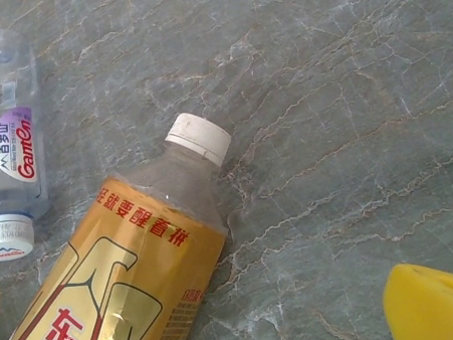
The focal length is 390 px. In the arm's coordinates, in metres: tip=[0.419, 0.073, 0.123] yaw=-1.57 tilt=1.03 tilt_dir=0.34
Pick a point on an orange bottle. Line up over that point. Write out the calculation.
Orange bottle: at (136, 290)
Spot straight below the gripper: (305, 308)
Error right in the image ≈ -0.051 m
Error up in the image ≈ 0.005 m
Image right, in the arm's axes = (cos(yaw), sin(yaw)) = (cos(-1.57), sin(-1.57)) = (0.001, -1.000)
Image up, in the arm's axes = (-sin(yaw), cos(yaw)) = (1.000, 0.001)
Move = error right × image right + error up × image up = -0.051 × (0.001, -1.000) + 0.005 × (1.000, 0.001) = (0.005, 0.051) m
New position = tip + move = (0.419, 0.073) + (0.005, 0.051) = (0.424, 0.124) m
Length of the move = √(0.005² + 0.051²) = 0.051 m
Lined up before the move (within 0.02 m)? 0.051 ≥ 0.02, so no
